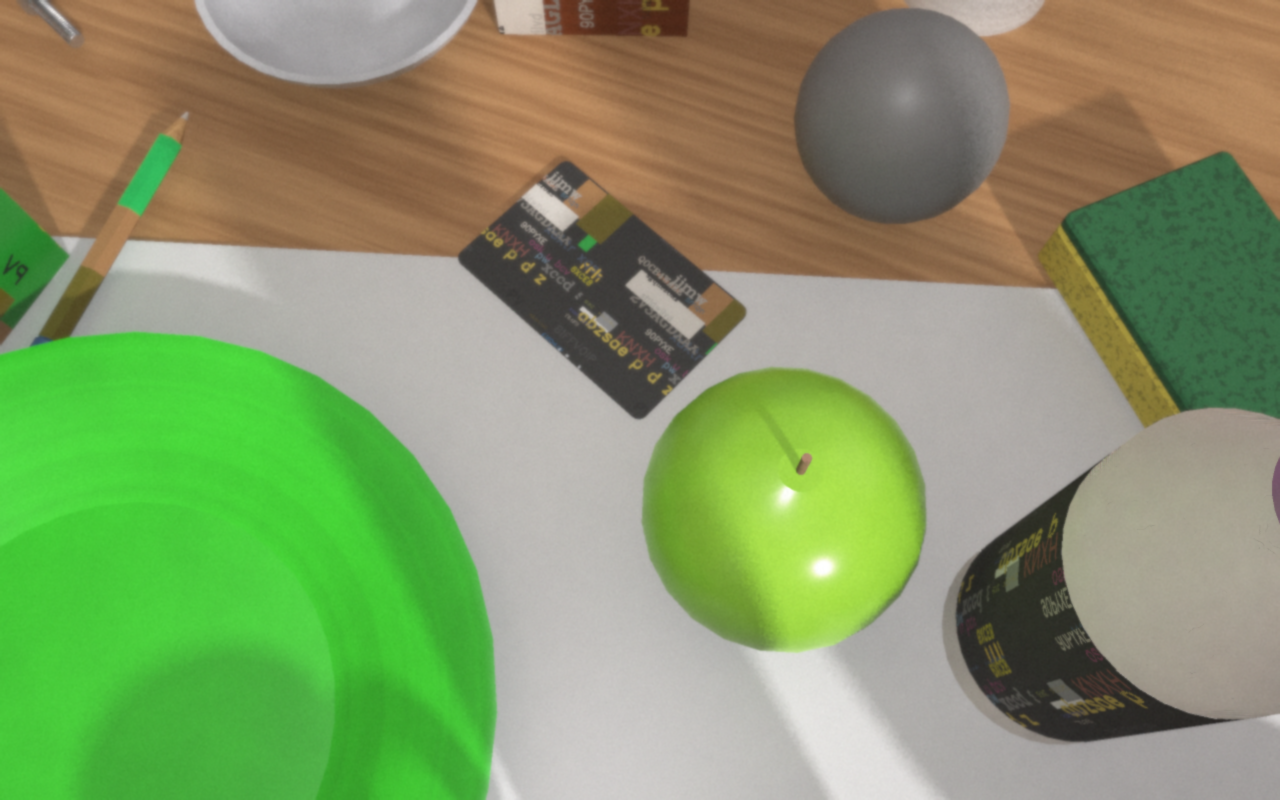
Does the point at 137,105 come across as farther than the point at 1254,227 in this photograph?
Yes

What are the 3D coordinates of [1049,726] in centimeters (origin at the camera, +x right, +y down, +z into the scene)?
(10.8, 8.6, 28.8)

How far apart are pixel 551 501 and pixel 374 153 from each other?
143mm

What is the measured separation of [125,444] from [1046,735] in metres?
0.283

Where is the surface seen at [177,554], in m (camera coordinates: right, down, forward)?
(-0.139, 0.047, 0.329)

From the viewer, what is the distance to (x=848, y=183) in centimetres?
33.8

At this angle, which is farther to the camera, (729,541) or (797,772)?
(797,772)

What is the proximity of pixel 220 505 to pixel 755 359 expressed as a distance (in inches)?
6.84

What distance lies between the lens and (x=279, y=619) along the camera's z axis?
32.3cm

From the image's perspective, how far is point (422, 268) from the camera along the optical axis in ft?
1.207

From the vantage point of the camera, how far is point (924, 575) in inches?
13.10

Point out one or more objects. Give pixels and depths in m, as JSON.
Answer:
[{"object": "pencil", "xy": [113, 235], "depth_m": 0.362}, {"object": "sponge", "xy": [1178, 289], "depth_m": 0.336}]

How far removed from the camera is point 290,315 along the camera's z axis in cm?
36.2

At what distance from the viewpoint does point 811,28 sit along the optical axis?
40.6 centimetres

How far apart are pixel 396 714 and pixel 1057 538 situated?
18.3 centimetres

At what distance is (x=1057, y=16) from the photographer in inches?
16.10

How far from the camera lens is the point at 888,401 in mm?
352
